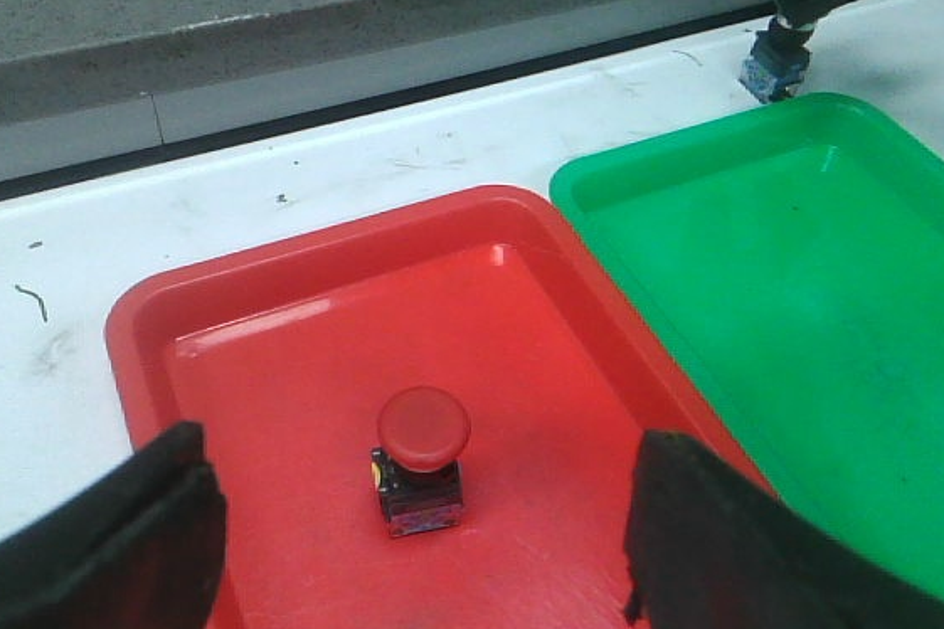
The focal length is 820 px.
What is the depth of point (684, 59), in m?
0.661
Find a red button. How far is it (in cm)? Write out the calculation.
Location: (423, 426)
Edges: (392, 398), (453, 458)
Size in the image = √((453 − 392)² + (458 − 398)²) = 86 px
Actual size ≈ 3.6 cm
Depth = focal length × actual size / size in the image = 820 × 3.6 / 86 = 34.3 cm
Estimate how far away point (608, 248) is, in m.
0.480
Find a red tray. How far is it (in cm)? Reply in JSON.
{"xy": [482, 626], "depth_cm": 36.1}
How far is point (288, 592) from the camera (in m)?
0.365
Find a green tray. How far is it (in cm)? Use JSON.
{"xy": [790, 241], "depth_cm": 52.9}
